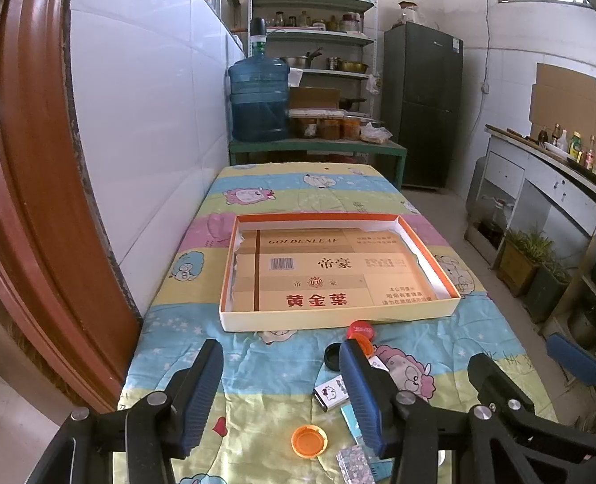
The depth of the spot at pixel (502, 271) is 118.9 centimetres.
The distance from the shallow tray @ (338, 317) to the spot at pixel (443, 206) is 210.1 centimetres.
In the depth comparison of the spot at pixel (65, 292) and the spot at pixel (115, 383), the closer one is the spot at pixel (65, 292).
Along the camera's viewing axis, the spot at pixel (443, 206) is 200.3 centimetres out.
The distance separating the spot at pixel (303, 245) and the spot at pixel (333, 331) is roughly 17.7 centimetres.
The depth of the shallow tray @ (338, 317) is 29.0 centimetres.
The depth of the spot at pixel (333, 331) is 29.4 centimetres.
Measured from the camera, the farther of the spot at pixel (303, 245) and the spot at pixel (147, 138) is the spot at pixel (303, 245).
